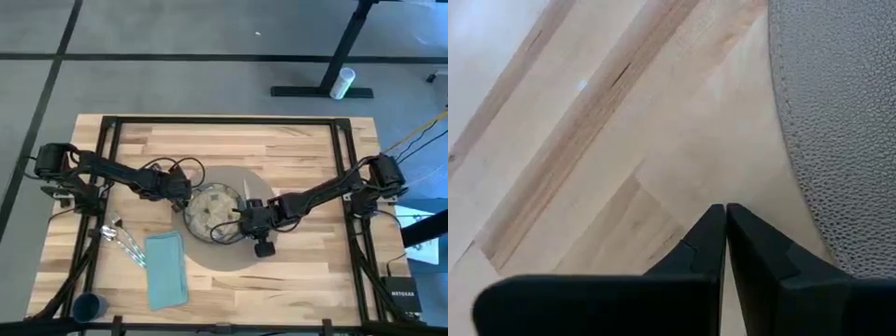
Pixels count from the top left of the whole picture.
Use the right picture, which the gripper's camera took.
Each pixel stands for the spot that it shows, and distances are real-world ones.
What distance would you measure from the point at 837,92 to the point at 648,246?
3.56 inches

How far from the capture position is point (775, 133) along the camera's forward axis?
107 millimetres

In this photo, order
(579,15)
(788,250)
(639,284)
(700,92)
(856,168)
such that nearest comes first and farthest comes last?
(639,284) → (788,250) → (856,168) → (700,92) → (579,15)

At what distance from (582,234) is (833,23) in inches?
5.06

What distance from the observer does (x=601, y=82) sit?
0.443 feet

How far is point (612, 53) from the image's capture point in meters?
0.134

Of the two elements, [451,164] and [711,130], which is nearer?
[711,130]

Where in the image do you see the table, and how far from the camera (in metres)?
(533, 140), 0.147 metres

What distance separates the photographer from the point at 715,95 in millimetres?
116

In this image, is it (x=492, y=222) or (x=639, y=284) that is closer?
(x=639, y=284)

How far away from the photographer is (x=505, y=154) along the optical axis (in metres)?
0.153

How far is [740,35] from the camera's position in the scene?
114 mm

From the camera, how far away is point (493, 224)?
15.3cm

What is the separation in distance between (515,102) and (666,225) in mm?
97

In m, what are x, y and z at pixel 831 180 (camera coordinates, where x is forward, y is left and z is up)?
(0.099, -0.055, -0.004)

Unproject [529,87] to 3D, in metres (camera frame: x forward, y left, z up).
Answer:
(0.149, 0.067, 0.038)

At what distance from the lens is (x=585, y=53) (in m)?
0.139
